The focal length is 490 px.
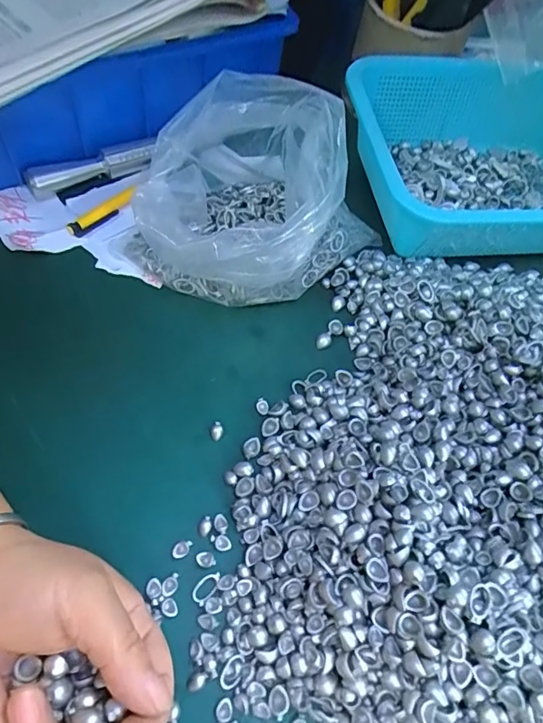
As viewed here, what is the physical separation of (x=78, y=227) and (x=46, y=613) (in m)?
0.287

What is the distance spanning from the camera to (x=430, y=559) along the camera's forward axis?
0.249 meters

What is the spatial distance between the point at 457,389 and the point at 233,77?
0.248 metres

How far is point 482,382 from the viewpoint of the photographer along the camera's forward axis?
1.032 ft

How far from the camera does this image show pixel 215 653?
24.6cm

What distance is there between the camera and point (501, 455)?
0.289 m

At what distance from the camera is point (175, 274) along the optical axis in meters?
0.350

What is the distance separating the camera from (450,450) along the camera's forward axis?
293 millimetres

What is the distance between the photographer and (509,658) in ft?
0.747

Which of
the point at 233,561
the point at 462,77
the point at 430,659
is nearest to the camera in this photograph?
the point at 430,659

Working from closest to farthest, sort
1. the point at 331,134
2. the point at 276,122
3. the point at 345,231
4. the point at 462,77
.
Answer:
the point at 331,134, the point at 276,122, the point at 345,231, the point at 462,77

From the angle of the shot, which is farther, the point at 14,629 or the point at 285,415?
the point at 285,415

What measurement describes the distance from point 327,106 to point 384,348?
0.158 metres

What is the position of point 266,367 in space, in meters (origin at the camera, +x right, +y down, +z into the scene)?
(-0.004, 0.004, 0.340)

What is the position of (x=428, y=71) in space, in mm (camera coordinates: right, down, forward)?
(131, -242, 412)

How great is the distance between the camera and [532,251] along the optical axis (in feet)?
1.343

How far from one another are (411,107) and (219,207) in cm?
19.5

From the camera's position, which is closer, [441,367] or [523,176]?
[441,367]

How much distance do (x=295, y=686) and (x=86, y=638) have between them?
108 millimetres

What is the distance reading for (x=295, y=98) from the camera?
317 mm

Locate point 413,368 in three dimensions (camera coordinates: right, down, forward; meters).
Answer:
(0.092, 0.005, 0.320)

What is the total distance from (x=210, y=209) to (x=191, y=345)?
0.106m

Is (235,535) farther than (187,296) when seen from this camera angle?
No
